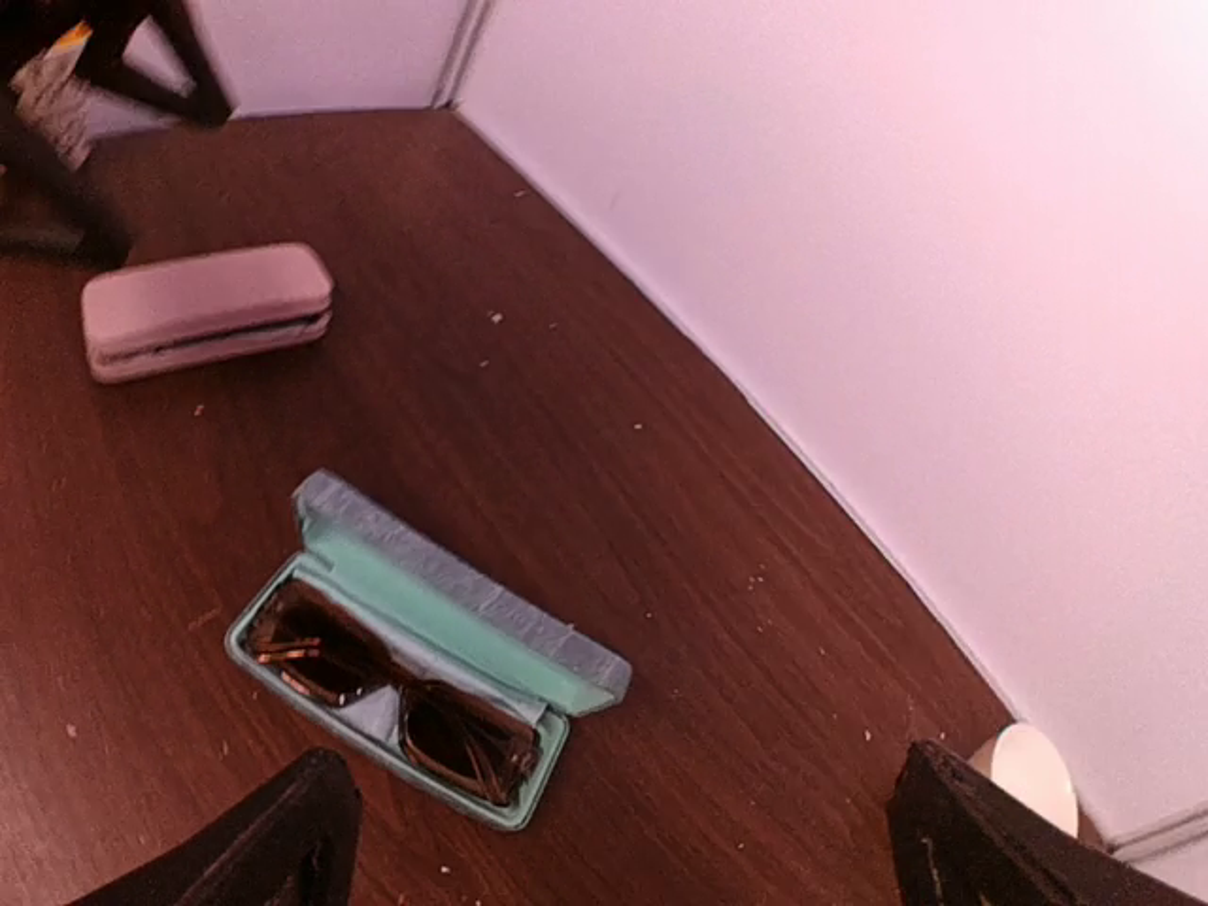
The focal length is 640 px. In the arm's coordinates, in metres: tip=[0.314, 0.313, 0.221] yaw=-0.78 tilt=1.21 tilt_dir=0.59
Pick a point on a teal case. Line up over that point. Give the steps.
Teal case: at (397, 580)
Going straight down, the gripper lands at: (405, 865)
Offset right in the image ≈ -0.030 m
Offset up in the image ≈ 0.108 m
Image right, in the arm's axes = (cos(yaw), sin(yaw)) = (cos(-0.78), sin(-0.78)) = (0.711, -0.703)
Image up, in the arm's axes = (-sin(yaw), cos(yaw)) = (0.703, 0.711)
Move = offset right × image right + offset up × image up = -0.030 × (0.711, -0.703) + 0.108 × (0.703, 0.711) = (0.055, 0.098) m
New position = tip + move = (0.314, 0.313) + (0.055, 0.098) = (0.369, 0.411) m
Distance to move = √(0.055² + 0.098²) = 0.112 m
Lined up before the move (within 0.02 m)? 0.112 ≥ 0.02, so no
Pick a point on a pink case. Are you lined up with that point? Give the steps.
Pink case: at (170, 316)
Going straight down, the gripper lands at: (405, 865)
Offset right in the image ≈ -0.202 m
Offset up in the image ≈ 0.244 m
Image right, in the arm's axes = (cos(yaw), sin(yaw)) = (cos(-0.78), sin(-0.78)) = (0.711, -0.703)
Image up, in the arm's axes = (-sin(yaw), cos(yaw)) = (0.703, 0.711)
Move = offset right × image right + offset up × image up = -0.202 × (0.711, -0.703) + 0.244 × (0.703, 0.711) = (0.028, 0.315) m
New position = tip + move = (0.314, 0.313) + (0.028, 0.315) = (0.342, 0.628) m
Distance to move = √(0.028² + 0.315²) = 0.316 m
Lined up (within 0.02 m)? 0.316 ≥ 0.02, so no
